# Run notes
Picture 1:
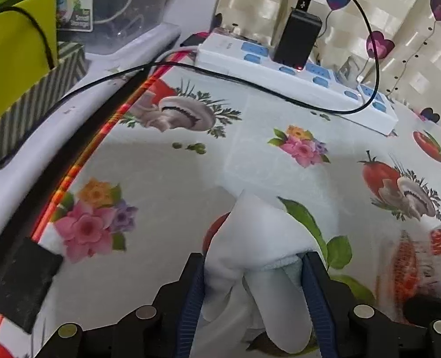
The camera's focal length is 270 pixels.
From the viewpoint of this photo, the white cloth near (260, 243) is 4.2 inches away.
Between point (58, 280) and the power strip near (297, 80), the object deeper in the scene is the power strip near (297, 80).
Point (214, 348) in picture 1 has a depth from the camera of 4.4 inches.
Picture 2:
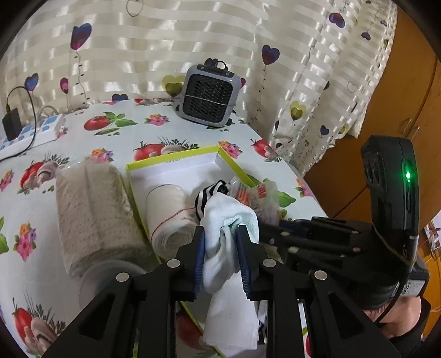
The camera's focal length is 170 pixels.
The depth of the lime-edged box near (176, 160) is 9.5 inches.
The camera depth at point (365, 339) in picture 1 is 2.3 inches.
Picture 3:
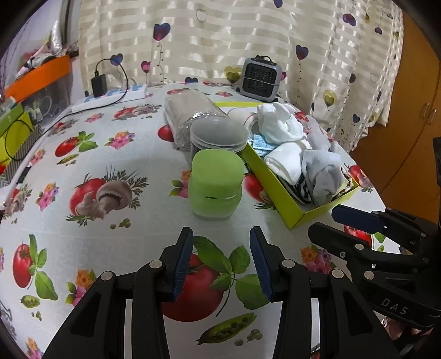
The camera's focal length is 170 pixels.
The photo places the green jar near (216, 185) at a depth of 5.5 inches.
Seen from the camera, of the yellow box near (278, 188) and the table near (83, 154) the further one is the table.
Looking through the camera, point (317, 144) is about 7.3 inches away.
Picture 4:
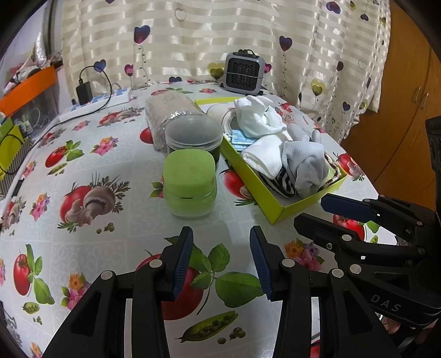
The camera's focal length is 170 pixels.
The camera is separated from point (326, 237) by 3.7 inches.
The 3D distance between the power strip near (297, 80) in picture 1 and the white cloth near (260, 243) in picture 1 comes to 9.1 inches.
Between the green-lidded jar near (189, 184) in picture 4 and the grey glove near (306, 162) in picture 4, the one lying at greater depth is the grey glove.
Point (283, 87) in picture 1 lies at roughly 11.3 inches from the camera.
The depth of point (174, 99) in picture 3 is 10.2 inches.
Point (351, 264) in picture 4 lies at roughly 2.4 inches from the camera.
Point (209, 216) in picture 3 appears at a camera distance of 6.8 inches.
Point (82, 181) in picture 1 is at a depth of 6.5 inches.
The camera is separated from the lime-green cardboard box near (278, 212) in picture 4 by 6.6 inches.
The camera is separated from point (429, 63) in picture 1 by 12.3 inches.
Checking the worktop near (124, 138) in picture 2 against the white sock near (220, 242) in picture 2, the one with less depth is the white sock.
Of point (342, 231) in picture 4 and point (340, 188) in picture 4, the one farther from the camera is point (340, 188) in picture 4.
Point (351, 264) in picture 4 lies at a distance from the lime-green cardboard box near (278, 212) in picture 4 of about 4.2 inches.
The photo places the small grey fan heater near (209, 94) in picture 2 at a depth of 12.4 inches.
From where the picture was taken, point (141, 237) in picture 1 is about 5.9 inches away.
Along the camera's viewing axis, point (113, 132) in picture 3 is 10.9 inches out.
